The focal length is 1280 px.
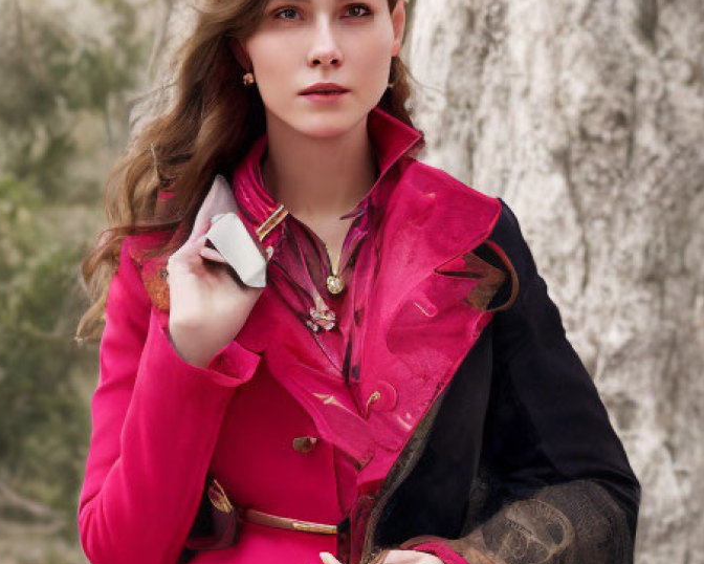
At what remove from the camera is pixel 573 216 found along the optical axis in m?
2.61

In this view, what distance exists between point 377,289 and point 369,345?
0.25 feet

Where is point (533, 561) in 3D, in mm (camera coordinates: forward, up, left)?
(1515, -327, -213)

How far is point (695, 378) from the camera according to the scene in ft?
8.76

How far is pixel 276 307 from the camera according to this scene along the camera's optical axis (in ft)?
5.12

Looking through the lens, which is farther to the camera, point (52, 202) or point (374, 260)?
point (52, 202)

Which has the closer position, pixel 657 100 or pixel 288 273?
pixel 288 273

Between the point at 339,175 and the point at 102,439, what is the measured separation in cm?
46

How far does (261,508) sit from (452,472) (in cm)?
25

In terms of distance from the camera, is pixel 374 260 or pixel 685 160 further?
pixel 685 160

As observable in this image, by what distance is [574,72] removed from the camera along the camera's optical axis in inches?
103

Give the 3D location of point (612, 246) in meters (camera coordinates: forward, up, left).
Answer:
(2.61, 0.07, -0.53)

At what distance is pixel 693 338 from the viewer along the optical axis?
8.76 ft

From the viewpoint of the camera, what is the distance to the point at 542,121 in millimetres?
2621

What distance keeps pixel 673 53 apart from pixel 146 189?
136 centimetres

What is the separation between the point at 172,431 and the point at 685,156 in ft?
4.92

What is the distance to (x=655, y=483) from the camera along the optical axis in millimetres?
2644

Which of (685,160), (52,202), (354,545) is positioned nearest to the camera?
(354,545)

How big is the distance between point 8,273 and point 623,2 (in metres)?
4.65

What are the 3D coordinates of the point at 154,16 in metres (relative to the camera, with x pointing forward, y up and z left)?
(6.65, 1.39, 1.03)

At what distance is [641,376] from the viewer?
262cm

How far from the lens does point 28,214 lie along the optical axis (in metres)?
6.66

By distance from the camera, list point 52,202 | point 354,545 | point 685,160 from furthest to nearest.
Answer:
point 52,202, point 685,160, point 354,545
